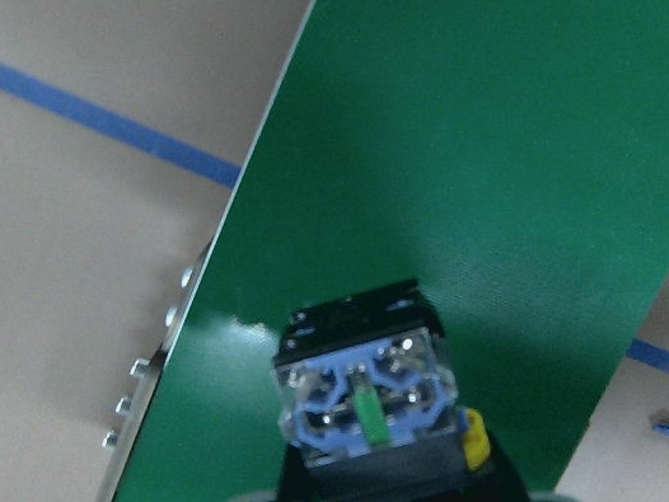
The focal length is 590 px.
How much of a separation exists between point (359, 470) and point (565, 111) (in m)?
0.131

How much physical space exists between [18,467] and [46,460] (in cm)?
1.3

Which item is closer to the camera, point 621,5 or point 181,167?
point 621,5

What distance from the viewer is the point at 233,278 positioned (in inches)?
7.52

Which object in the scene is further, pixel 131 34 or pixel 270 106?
pixel 131 34

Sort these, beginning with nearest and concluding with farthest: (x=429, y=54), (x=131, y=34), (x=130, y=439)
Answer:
(x=429, y=54) → (x=130, y=439) → (x=131, y=34)

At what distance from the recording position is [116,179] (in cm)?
25.5

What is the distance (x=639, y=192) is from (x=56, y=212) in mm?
230

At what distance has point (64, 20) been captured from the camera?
24.1cm

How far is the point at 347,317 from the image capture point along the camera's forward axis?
138 millimetres

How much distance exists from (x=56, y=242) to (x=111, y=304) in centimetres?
3.5

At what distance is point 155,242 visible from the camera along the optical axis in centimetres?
26.2

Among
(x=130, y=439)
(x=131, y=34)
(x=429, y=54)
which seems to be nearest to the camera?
(x=429, y=54)

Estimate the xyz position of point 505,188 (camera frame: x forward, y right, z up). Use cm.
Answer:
(19.1, 5.6, 2.0)

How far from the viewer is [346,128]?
0.183 m

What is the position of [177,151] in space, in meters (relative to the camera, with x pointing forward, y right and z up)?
(0.255, -0.067, 0.043)

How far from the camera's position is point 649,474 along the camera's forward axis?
307mm

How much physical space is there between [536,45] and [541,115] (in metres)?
0.022

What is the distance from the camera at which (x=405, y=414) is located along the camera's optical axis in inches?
4.76

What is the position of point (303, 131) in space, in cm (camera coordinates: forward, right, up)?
(18.3, -1.0, 3.7)

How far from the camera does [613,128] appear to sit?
189mm

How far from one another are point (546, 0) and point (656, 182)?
71mm

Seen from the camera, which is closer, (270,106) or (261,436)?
(270,106)
